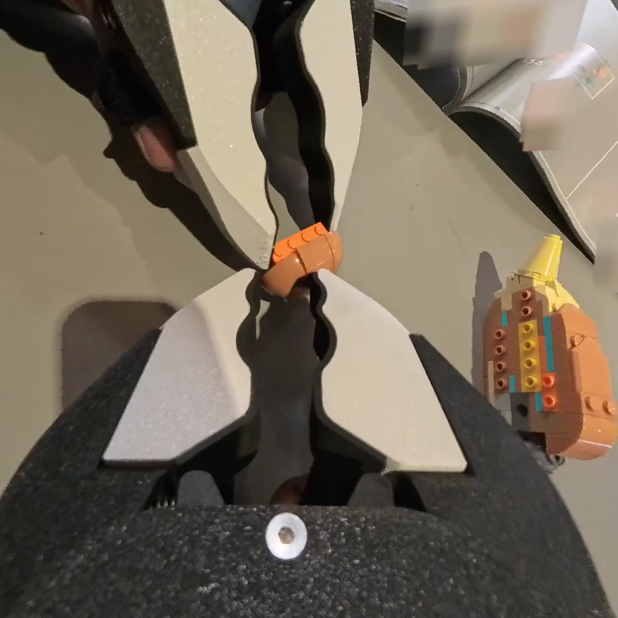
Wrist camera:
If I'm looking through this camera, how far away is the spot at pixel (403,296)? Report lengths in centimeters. Around 18.4 cm.
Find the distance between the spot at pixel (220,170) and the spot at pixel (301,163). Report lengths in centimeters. Around 8.7 cm.
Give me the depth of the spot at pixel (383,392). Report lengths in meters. Around 0.080 m.
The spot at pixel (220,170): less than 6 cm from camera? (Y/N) N.
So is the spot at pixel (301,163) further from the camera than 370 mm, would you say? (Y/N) N.
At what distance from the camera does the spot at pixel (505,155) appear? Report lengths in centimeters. Around 23.2 cm.
